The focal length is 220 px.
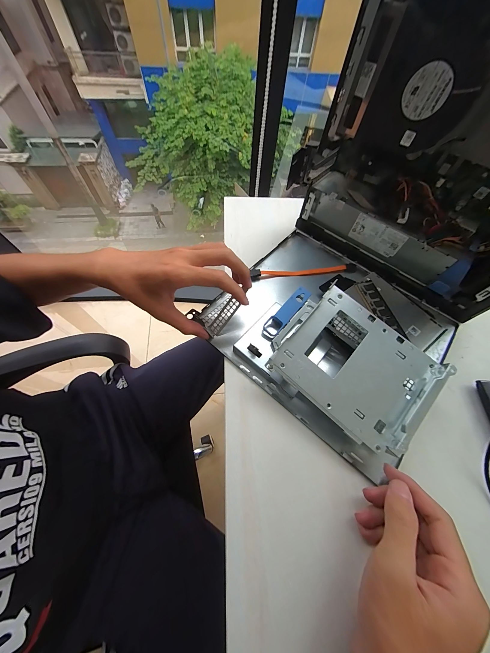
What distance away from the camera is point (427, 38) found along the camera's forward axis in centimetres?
22.9

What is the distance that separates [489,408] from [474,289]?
15.5cm

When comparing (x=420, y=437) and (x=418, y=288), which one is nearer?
(x=420, y=437)

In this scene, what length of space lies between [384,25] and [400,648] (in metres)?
0.497

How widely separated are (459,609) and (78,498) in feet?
1.346

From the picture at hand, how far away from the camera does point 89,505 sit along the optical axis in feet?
1.034

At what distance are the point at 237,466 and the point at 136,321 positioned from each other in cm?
106.1

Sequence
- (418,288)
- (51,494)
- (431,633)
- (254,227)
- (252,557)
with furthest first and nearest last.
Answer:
1. (254,227)
2. (418,288)
3. (51,494)
4. (252,557)
5. (431,633)

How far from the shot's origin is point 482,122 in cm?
24.4

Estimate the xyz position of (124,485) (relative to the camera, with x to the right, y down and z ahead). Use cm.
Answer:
(-20.3, 26.9, 37.4)

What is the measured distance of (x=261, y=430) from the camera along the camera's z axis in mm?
254

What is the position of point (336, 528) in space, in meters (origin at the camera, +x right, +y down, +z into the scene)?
(0.088, 0.194, 0.213)

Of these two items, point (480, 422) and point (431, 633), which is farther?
point (480, 422)

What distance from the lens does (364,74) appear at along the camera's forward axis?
0.247 m

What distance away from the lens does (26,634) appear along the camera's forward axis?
0.615 feet

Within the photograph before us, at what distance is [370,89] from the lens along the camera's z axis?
0.835ft

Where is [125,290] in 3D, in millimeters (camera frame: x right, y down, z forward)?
(-132, -40, 245)

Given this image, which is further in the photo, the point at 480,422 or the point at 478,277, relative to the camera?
the point at 478,277

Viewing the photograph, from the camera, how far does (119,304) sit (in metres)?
1.202

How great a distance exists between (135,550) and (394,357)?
50.0 cm

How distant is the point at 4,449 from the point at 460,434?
0.501 m

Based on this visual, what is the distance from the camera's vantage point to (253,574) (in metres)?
0.198

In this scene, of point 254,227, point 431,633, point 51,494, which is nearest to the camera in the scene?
point 431,633
